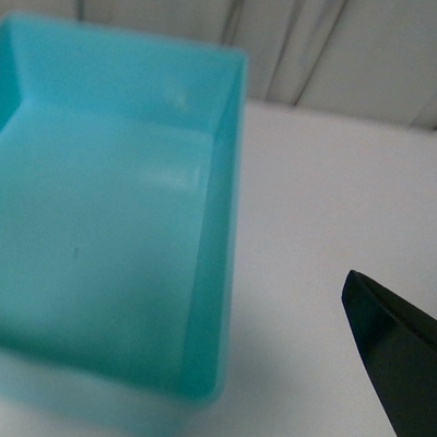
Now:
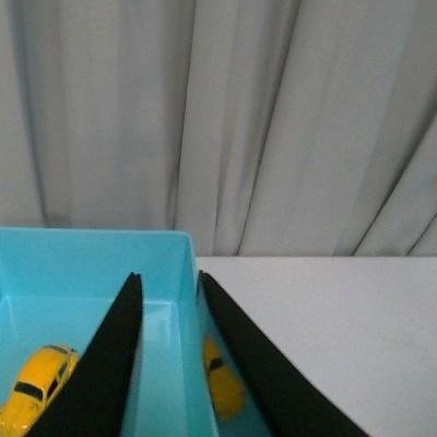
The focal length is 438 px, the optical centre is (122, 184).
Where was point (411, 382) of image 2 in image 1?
out of view
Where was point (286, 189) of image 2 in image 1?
[380, 25]
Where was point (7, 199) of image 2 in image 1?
out of view
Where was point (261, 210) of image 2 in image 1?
[339, 50]
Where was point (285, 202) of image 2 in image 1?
[373, 44]
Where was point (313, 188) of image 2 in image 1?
[415, 28]
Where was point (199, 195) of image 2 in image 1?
[267, 15]
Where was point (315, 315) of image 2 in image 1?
[370, 182]
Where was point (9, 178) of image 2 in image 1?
out of view
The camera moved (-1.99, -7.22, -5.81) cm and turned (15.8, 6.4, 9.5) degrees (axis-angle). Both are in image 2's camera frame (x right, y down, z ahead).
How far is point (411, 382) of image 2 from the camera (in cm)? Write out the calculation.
In image 1: out of view, so can't triangulate
Estimated depth ≈ 44.6 cm
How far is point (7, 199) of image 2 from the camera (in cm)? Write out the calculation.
In image 1: out of view, so can't triangulate
Estimated depth ≈ 53.2 cm
